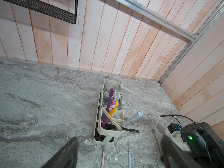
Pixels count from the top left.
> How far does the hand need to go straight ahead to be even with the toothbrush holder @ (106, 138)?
About 132 mm
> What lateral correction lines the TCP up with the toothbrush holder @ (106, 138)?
40 mm left
